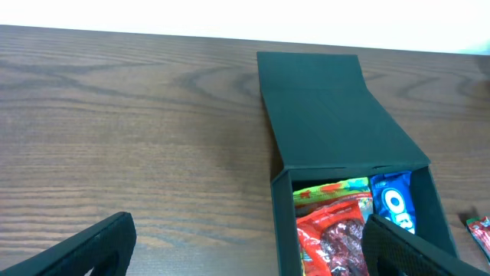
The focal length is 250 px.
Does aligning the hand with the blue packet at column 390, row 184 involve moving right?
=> yes
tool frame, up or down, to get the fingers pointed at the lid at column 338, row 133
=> down
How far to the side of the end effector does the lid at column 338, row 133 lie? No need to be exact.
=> right: 13 centimeters
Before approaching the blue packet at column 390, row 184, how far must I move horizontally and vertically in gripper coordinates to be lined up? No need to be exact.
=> right: 20 centimeters and down: 14 centimeters
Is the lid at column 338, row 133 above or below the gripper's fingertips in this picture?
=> above
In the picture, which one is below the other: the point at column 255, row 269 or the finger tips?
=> the point at column 255, row 269
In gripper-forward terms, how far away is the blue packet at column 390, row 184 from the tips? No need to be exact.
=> 21 centimeters
